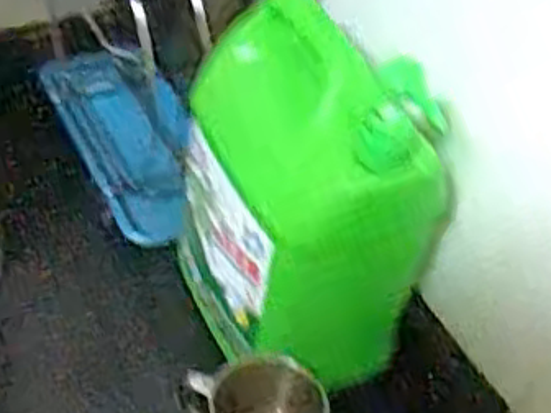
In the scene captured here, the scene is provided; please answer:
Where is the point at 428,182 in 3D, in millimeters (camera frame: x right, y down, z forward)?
(97, -15, 636)

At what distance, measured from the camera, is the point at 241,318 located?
2.365 ft

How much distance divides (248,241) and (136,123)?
0.914 feet

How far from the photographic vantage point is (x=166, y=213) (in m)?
0.876

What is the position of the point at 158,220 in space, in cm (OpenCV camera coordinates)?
(-10.6, 1.2, 87.1)

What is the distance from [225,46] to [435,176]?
18.1 cm

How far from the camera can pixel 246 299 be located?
70.0 cm

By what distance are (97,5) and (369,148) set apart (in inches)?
16.35

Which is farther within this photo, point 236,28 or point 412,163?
point 236,28

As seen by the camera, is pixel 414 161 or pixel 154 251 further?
pixel 154 251

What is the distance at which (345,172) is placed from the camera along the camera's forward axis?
631 mm

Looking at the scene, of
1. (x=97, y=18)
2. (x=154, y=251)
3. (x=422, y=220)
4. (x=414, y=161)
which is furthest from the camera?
(x=97, y=18)

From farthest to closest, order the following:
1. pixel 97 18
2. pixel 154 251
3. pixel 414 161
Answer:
pixel 97 18 → pixel 154 251 → pixel 414 161

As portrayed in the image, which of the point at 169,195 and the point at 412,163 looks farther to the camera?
the point at 169,195

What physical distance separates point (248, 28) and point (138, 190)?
23.8 cm

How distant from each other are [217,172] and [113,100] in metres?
0.238

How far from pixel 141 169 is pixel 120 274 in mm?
102

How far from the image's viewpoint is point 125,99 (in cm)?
90.5

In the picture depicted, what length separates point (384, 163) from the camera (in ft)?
2.027

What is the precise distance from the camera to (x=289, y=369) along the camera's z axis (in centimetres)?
72.8

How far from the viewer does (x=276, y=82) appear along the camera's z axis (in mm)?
699

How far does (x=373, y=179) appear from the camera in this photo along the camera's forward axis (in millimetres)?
622

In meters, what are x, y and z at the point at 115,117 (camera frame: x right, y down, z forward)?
(-0.153, -0.086, 0.925)
